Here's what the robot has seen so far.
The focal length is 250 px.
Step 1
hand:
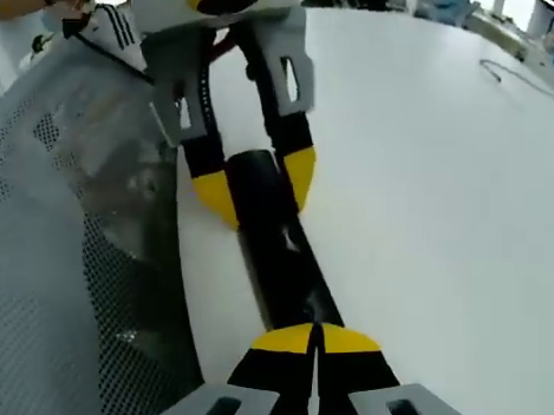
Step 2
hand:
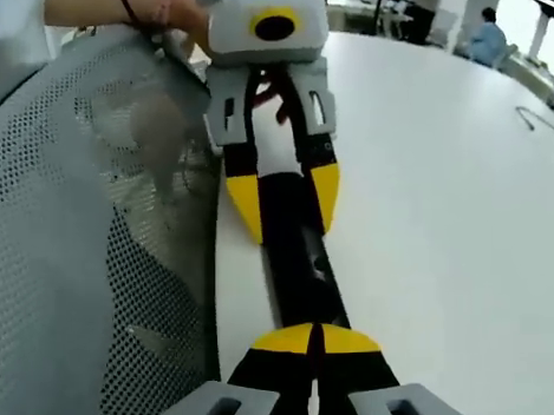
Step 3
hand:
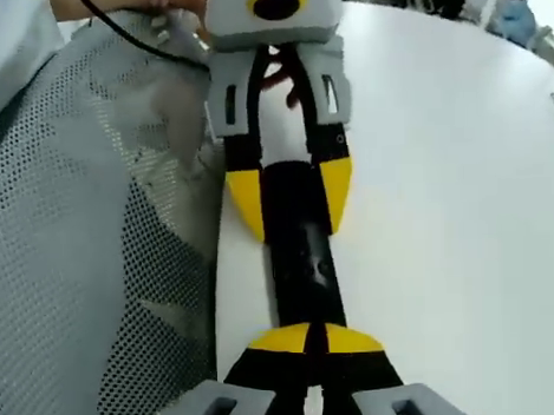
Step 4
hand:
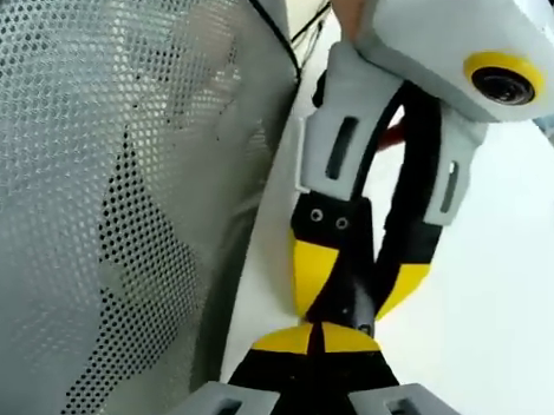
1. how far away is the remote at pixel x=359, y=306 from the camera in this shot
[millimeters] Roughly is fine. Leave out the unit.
118
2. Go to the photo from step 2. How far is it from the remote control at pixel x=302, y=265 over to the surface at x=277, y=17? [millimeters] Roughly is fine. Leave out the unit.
148
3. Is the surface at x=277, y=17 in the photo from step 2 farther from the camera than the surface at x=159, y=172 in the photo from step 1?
no
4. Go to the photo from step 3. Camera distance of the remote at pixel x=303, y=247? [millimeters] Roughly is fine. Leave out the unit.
148
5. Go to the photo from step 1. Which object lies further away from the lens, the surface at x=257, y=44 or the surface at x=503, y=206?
surface at x=503, y=206
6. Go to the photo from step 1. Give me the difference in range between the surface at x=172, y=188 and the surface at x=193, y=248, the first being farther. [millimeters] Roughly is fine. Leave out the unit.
29
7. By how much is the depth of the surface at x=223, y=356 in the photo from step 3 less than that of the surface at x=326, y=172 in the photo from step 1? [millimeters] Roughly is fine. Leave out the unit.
67
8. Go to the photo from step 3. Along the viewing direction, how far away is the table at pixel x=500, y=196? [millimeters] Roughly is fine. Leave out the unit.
161
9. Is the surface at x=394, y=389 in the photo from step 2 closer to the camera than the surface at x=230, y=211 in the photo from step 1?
yes
